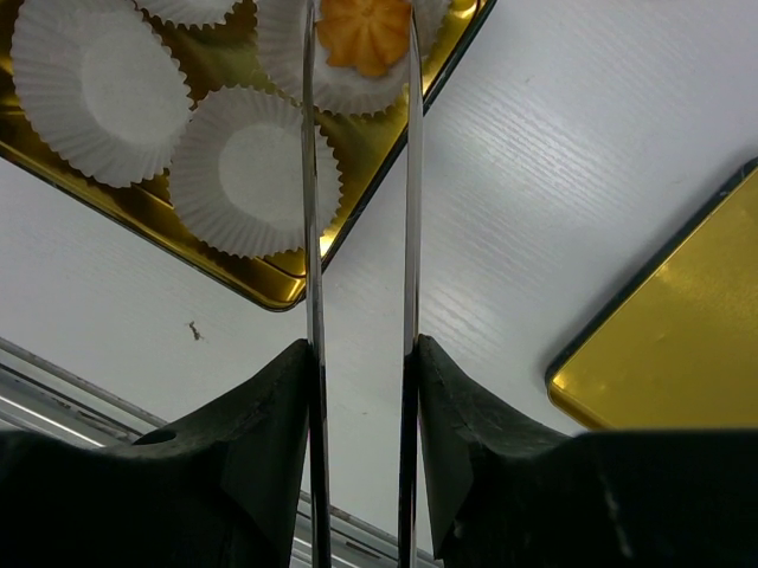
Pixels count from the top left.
The white paper cup at 235,182 measures 59 mm across.
The distance between the lens and the tray at 217,58 is 208 mm.
The gold tin at 667,360 and the white paper cup at 235,182 differ in depth, and the closer of them is the white paper cup.
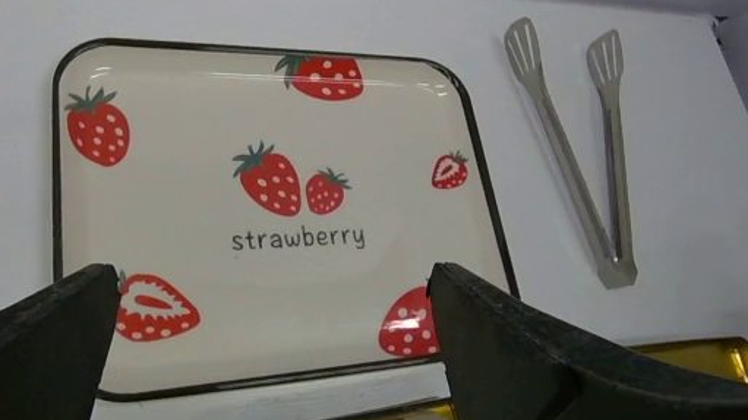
The strawberry tray measures 356 mm across.
The distance between the lens and the strawberry tray is 446 mm.
